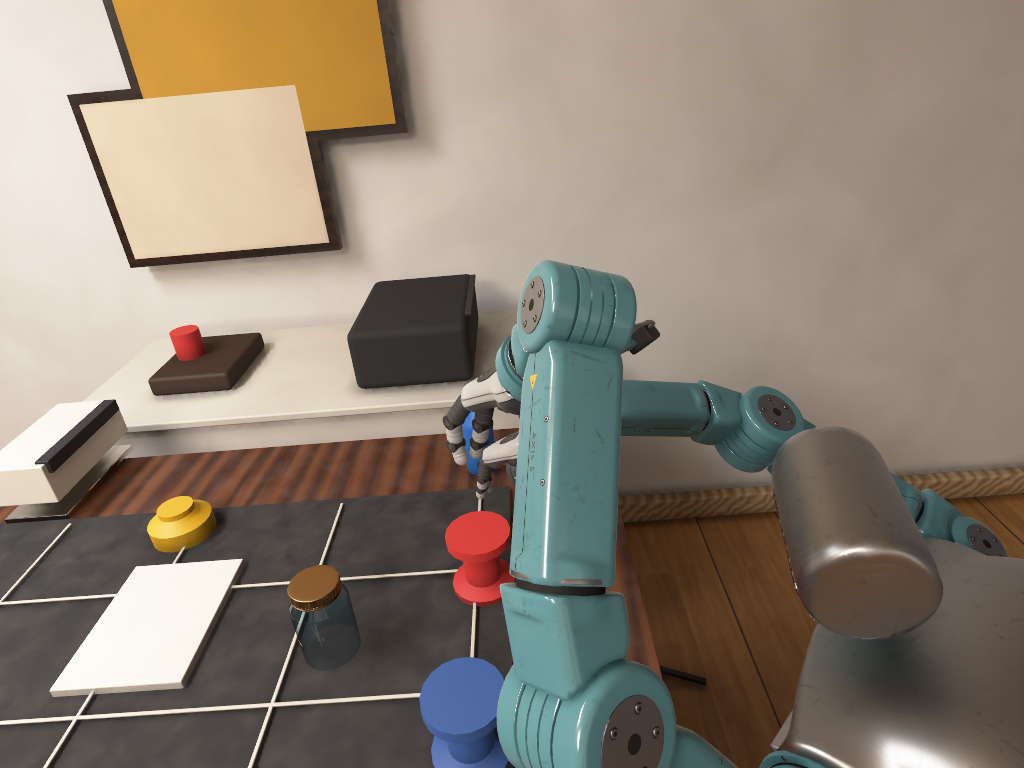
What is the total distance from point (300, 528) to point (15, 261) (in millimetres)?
1492

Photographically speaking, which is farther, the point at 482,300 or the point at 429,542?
the point at 482,300

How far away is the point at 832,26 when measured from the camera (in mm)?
1638

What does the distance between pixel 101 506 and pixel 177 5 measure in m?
1.173

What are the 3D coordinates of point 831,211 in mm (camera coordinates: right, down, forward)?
(914, -493, 1855)

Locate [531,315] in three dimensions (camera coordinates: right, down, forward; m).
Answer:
(0.014, -0.048, 0.453)

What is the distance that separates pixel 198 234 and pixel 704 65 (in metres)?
1.427

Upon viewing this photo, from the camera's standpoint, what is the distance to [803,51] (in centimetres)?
166.4

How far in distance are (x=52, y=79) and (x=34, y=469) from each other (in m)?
1.151

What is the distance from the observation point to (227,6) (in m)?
1.537

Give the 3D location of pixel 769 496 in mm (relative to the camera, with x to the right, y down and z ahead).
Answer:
(899, 393, 2265)

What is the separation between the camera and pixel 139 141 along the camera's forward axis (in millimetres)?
1674

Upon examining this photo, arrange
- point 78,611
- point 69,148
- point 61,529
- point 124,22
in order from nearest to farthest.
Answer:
point 78,611 < point 61,529 < point 124,22 < point 69,148

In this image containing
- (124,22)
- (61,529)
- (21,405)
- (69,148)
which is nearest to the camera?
(61,529)

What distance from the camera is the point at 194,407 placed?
5.029 feet

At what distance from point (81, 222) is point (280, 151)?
0.655 m

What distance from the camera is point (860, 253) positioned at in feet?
6.279

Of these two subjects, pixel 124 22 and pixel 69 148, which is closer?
pixel 124 22

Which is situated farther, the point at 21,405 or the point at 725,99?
the point at 21,405

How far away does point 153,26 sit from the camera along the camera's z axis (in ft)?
5.098

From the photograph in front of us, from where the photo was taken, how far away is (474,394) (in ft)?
1.878

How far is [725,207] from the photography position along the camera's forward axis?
1846 mm

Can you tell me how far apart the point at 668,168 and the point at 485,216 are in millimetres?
525
